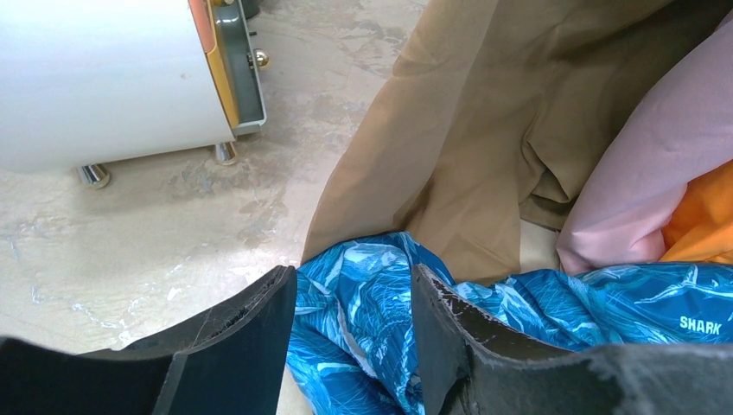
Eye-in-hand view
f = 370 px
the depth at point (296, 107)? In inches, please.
approximately 17.3 in
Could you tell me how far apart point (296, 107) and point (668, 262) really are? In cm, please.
approximately 39.8 cm
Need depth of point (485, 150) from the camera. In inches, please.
approximately 15.4 in
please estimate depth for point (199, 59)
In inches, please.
approximately 9.1 in
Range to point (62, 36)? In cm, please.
approximately 20.0 cm
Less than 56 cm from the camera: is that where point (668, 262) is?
yes
